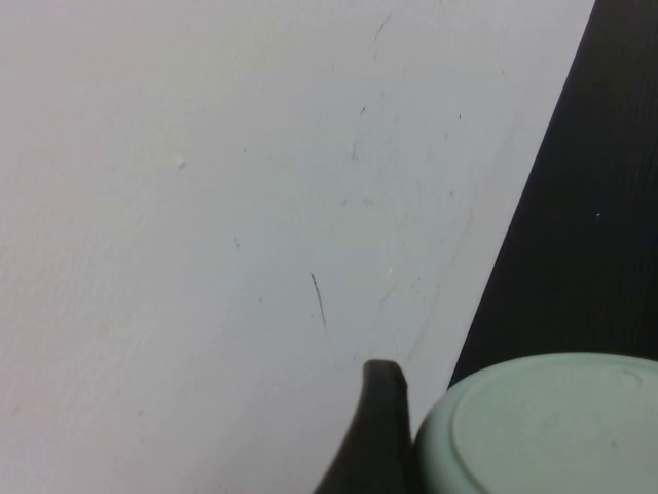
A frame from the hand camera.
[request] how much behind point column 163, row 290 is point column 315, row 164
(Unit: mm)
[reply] 60 mm
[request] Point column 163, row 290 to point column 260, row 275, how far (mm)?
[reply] 45 mm
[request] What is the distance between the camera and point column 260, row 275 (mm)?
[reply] 236 mm
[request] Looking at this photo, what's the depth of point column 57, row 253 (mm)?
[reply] 172 mm
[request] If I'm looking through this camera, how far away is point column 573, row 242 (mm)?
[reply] 422 mm
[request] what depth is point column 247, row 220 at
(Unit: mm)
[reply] 229 mm
